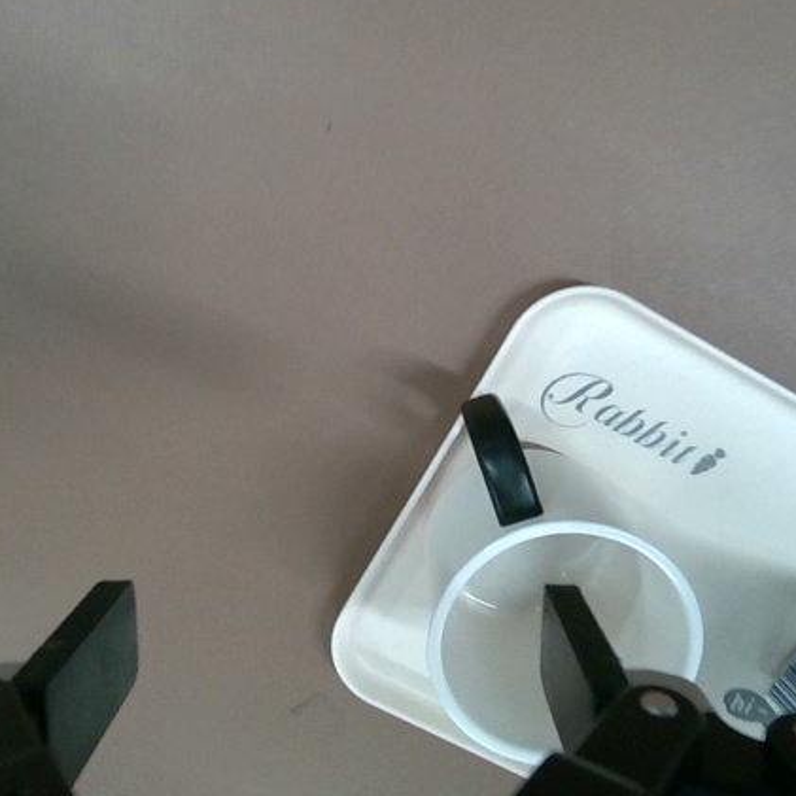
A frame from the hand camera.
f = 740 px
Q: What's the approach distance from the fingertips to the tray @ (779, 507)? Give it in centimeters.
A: around 16.7 cm
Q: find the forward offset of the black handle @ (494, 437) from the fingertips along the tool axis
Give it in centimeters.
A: around 9.3 cm
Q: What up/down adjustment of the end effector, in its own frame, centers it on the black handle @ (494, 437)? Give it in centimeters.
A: 2.4 cm up
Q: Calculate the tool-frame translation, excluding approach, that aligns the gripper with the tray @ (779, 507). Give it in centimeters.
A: 19.1 cm right, then 2.4 cm down
